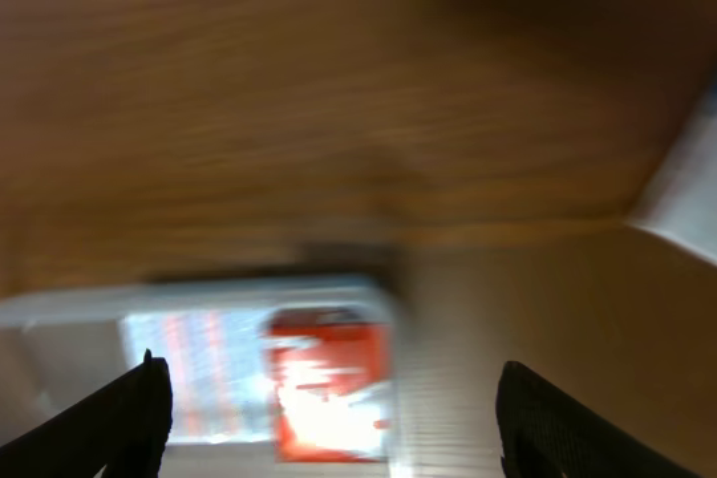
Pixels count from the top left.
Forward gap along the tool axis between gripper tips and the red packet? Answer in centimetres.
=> The red packet: 12.0 cm.
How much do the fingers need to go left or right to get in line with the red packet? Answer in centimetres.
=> Close to 0.3 cm left.
